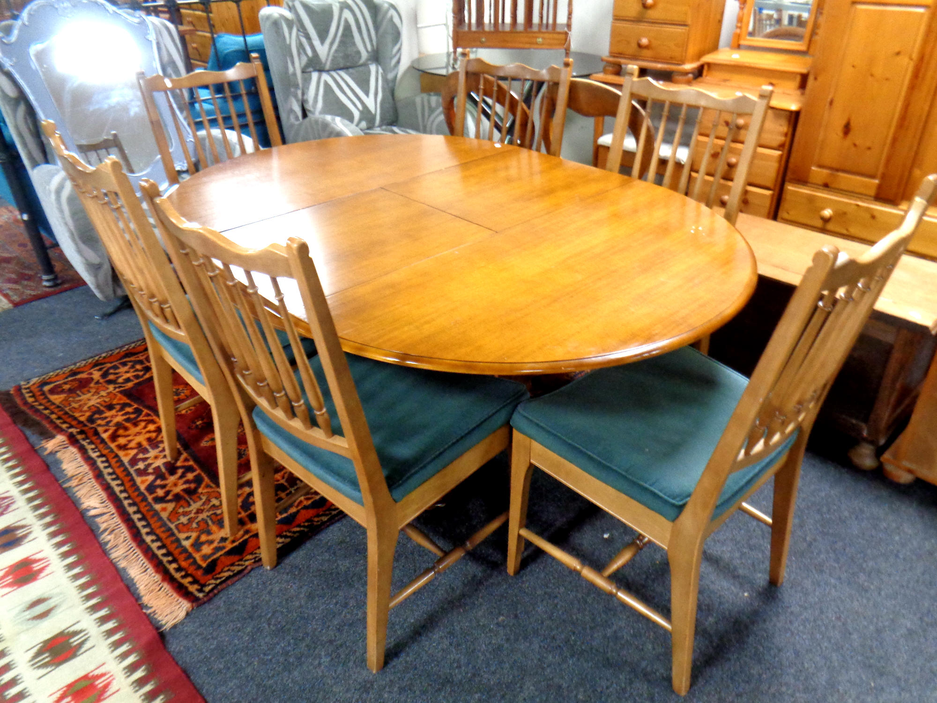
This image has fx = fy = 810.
At full length, the teal fabric cushion at [645, 428] measures close to 0.50 m.
The camera's distance to the teal fabric cushion at [645, 428] comes out to 1.43 m.
